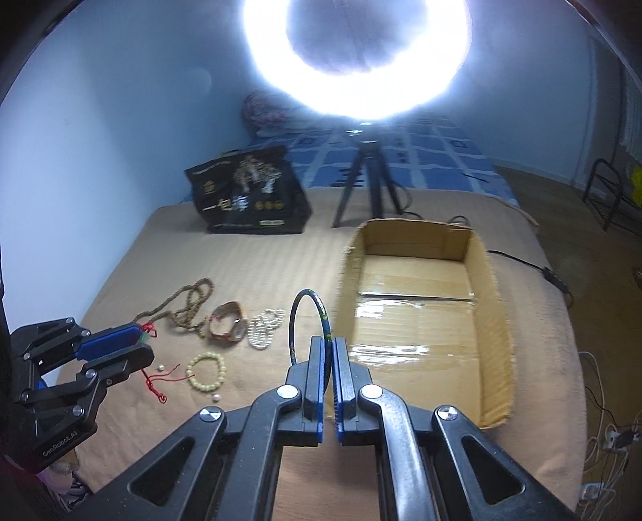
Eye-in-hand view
Looking through the camera, the spot at (157,232) is about 555 millimetres away.
Subtracting the depth of the spot at (278,343) from that of the spot at (200,131) gives 434 millimetres.
Along the camera's viewing axis, the spot at (468,315) is 273 millimetres out.
The spot at (334,194) is at a depth of 511 millimetres.
Measured from the camera, the spot at (483,204) is 431 millimetres away.
Along the camera's viewing axis, the spot at (248,257) is 422 millimetres out.
The Euclidean distance from the spot at (157,232) to the spot at (483,204) measures 807 millimetres.
